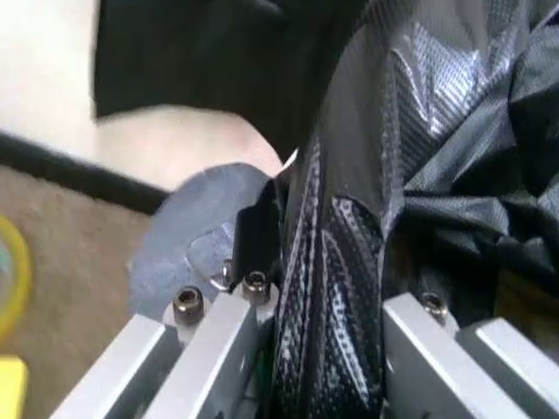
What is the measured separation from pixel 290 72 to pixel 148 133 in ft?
0.681

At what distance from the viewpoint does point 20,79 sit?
1.166 ft

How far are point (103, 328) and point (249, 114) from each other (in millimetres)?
294

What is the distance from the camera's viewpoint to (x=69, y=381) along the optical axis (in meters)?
0.397

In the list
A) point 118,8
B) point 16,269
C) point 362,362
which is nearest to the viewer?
point 362,362

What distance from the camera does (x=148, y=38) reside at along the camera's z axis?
0.290 meters

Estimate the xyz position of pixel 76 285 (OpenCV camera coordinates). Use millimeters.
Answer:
(-277, 78, 442)

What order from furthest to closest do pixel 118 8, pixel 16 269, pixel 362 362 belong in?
pixel 16 269
pixel 118 8
pixel 362 362

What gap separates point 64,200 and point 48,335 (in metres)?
0.147

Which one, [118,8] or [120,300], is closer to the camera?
[118,8]

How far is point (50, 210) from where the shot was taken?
0.455m

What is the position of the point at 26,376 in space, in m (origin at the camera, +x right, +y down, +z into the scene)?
(-0.295, 0.147, 0.374)

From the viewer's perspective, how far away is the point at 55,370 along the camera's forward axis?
39.3 cm

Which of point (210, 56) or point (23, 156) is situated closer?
point (210, 56)

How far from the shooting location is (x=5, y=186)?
43.0 cm

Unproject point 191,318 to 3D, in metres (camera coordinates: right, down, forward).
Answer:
(-0.024, 0.022, 0.090)

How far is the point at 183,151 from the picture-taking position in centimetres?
45.7

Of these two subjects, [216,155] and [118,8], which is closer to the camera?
[118,8]

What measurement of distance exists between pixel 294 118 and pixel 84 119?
0.264 meters

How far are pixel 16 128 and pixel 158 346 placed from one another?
46.1cm

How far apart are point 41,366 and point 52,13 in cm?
30.2

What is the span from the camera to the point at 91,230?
480 millimetres

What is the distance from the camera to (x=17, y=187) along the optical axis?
439 mm
